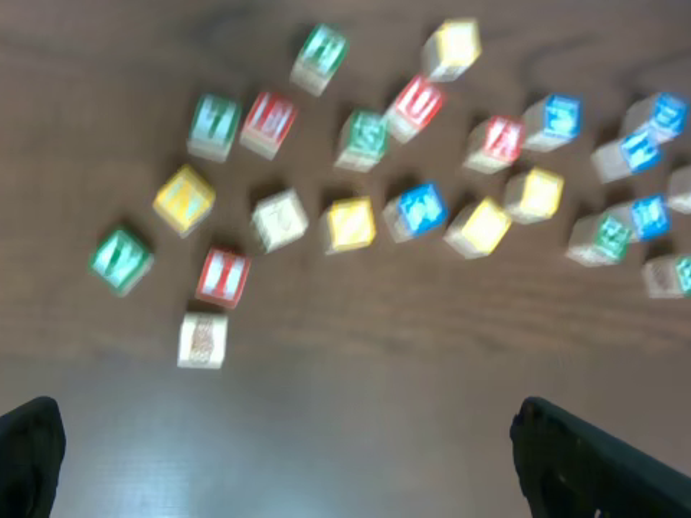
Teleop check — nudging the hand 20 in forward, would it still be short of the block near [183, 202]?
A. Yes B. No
B

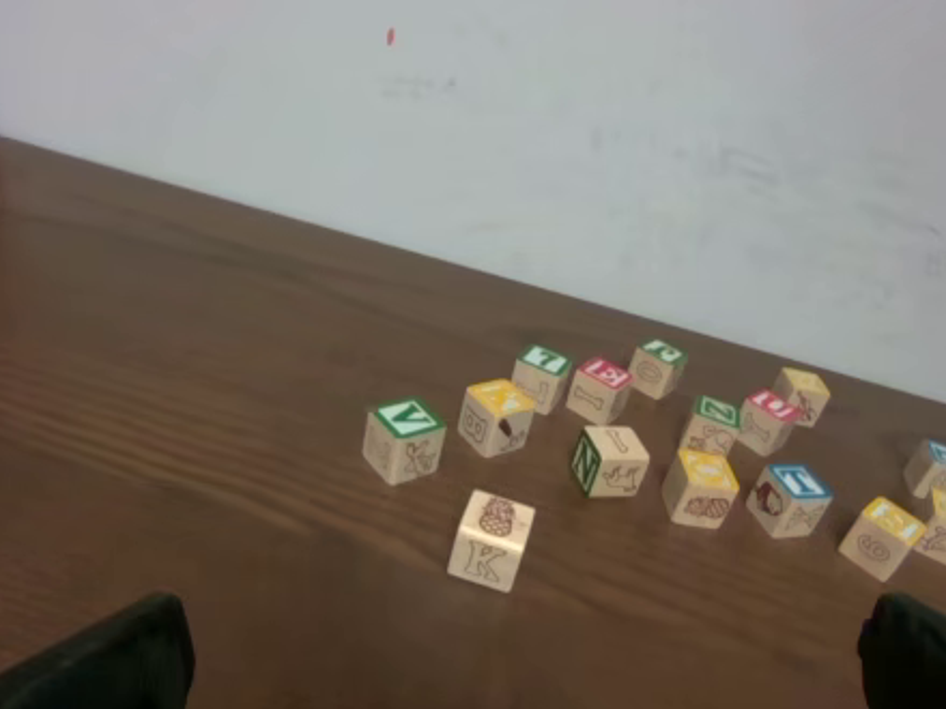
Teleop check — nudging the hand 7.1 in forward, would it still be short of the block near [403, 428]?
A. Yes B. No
A

